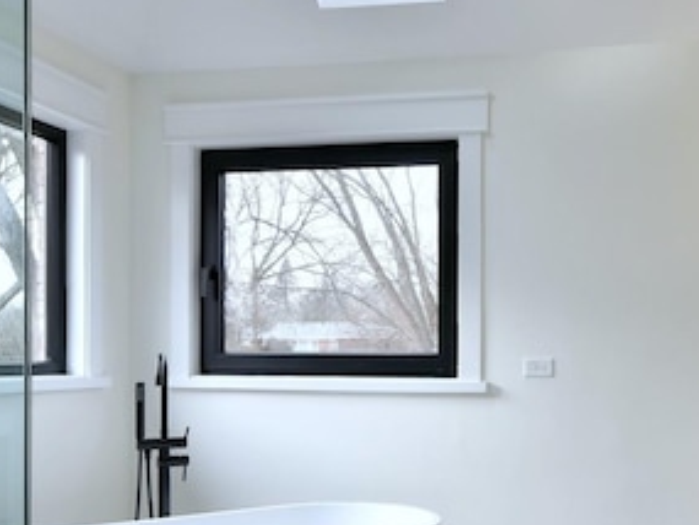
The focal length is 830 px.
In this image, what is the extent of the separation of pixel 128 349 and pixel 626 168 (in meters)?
2.27

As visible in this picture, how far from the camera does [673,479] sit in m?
3.00

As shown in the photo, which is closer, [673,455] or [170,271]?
[673,455]

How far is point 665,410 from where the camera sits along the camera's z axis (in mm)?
3040

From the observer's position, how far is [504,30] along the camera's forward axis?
3307 millimetres

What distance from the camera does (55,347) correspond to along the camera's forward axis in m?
3.59

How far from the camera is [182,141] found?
3.85m

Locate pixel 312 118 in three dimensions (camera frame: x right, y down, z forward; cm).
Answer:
(-14, -59, 365)

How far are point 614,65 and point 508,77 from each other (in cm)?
42

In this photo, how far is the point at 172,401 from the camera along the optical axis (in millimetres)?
3751

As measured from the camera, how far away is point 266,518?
3.01 meters

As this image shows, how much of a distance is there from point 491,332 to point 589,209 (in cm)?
63

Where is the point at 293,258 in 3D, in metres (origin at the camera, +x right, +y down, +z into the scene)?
(-0.23, -0.01, 3.74)

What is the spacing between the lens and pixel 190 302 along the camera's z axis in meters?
3.78

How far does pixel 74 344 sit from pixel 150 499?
72 centimetres

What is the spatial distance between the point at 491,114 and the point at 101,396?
201 cm

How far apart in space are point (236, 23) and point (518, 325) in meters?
1.66

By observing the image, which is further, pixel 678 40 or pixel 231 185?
pixel 231 185

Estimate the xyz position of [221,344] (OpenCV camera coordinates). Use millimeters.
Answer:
(-550, 374, 3796)

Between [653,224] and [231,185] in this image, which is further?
[231,185]

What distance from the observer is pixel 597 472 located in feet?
10.2
